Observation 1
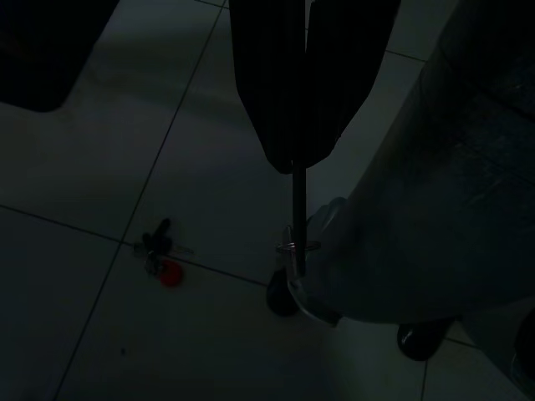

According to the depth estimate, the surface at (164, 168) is 632 mm from the camera.
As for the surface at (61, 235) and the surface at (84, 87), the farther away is the surface at (84, 87).
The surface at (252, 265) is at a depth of 580 mm.
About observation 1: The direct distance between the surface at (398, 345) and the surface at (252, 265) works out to 285 mm.
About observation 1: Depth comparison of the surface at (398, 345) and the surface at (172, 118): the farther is the surface at (172, 118).
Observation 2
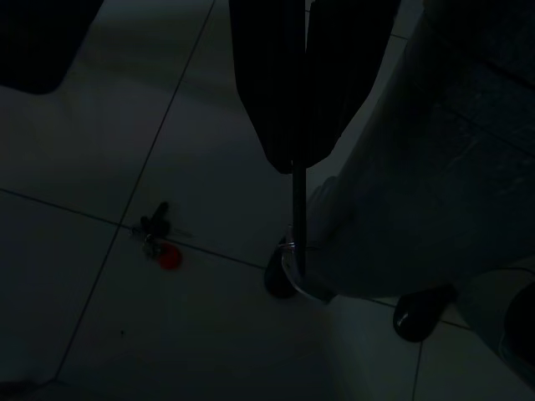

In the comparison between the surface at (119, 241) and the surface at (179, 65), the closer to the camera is the surface at (119, 241).
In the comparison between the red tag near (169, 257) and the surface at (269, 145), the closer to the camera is the surface at (269, 145).
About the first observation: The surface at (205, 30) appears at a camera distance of 748 mm.
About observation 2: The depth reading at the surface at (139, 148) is 629 mm.
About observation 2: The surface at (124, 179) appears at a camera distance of 609 mm.
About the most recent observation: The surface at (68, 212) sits 588 mm from the camera.
